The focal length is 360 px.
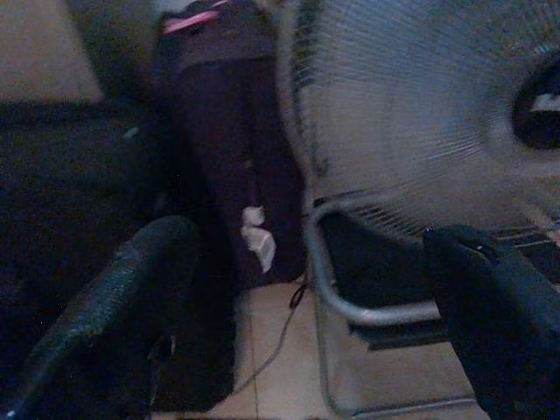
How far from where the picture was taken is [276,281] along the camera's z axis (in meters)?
0.843

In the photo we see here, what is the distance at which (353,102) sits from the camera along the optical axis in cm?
34.0

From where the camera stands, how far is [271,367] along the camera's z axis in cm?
76.8

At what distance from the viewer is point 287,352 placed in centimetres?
78.3

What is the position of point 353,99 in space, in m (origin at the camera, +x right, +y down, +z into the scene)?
(0.066, -0.104, 0.338)

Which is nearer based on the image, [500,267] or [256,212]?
[500,267]

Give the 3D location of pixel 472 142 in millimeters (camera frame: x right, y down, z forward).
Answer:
(176, -62, 328)

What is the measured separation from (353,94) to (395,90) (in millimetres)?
37

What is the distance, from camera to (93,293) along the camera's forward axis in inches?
2.57

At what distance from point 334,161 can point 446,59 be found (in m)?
0.143

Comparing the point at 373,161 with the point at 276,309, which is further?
the point at 276,309

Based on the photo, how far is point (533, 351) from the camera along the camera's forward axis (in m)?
0.062

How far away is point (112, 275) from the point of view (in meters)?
0.069

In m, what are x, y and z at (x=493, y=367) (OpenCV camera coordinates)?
(0.042, 0.032, 0.071)

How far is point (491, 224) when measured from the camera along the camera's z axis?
37.6 cm

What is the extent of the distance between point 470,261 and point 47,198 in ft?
1.280

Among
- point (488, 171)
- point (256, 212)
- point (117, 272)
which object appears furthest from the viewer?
point (256, 212)

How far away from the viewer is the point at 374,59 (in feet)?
1.023

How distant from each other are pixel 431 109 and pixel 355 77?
0.075m

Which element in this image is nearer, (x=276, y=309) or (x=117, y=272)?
(x=117, y=272)

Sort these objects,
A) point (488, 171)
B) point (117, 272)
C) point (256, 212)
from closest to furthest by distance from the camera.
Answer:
point (117, 272) < point (488, 171) < point (256, 212)

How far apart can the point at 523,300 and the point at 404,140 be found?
0.301m

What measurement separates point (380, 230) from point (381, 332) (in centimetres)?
11.8
